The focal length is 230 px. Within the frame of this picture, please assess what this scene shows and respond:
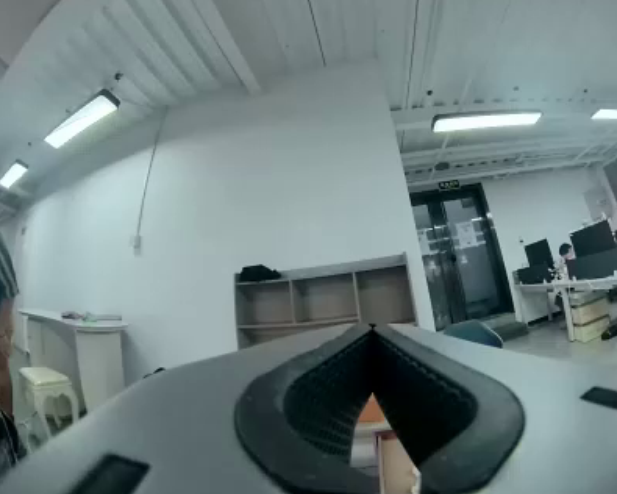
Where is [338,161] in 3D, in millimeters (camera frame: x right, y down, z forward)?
(163, -499, 1312)

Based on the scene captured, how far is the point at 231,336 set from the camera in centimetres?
132.3

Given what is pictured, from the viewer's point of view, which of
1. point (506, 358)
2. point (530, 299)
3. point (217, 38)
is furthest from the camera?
point (530, 299)

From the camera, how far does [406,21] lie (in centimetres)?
104.8

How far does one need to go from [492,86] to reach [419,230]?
244.1 centimetres

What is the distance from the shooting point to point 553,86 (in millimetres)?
1221

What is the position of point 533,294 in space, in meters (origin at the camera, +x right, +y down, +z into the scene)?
(3.403, 0.927, 2.634)

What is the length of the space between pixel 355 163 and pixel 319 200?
307 mm

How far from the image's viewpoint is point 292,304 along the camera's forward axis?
1119 millimetres

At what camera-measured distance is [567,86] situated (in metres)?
1.150

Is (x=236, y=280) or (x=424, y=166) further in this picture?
(x=424, y=166)

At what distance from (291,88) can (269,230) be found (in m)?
1.082

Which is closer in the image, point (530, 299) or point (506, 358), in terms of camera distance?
point (506, 358)

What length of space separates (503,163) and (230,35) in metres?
4.139

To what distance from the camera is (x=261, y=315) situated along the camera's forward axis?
1278mm

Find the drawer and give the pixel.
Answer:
[395, 469]

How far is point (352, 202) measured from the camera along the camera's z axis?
49.14 inches

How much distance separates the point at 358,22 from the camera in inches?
44.14
